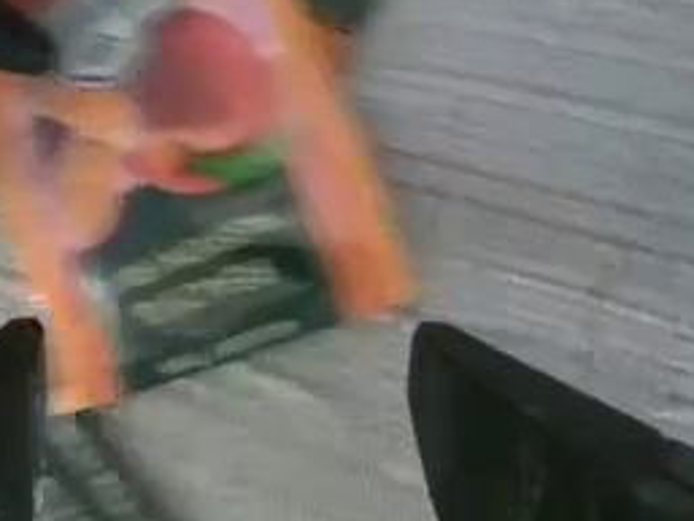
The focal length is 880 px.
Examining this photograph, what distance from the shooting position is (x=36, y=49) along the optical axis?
0.13 metres

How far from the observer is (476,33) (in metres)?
0.11

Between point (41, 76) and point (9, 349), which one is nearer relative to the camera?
point (9, 349)

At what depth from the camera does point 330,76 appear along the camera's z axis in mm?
117

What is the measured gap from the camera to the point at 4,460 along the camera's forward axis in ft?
0.24

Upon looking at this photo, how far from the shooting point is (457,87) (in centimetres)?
11.2

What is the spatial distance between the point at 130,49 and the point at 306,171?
0.03 metres

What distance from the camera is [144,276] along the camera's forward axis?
132 mm

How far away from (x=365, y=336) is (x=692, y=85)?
0.05 meters

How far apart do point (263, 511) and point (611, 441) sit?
6.8cm

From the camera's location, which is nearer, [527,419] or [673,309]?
[527,419]

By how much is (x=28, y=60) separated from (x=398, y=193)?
6.2cm

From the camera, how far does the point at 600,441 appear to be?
0.08 meters

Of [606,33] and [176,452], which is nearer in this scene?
[606,33]

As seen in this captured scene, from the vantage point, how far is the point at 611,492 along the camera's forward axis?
75 millimetres

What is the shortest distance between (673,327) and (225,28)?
0.221 ft

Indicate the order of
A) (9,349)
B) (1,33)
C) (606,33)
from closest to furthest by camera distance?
(9,349) < (606,33) < (1,33)

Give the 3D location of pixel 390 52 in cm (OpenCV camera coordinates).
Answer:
(0.5, -2.7, 11.4)

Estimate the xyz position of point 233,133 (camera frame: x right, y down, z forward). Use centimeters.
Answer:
(-1.6, -1.8, 12.3)

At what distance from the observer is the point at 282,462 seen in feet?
0.43

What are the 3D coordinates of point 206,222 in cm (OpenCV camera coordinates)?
(-2.1, -0.6, 12.7)

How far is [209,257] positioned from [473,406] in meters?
0.05

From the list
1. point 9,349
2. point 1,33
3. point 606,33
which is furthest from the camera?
point 1,33
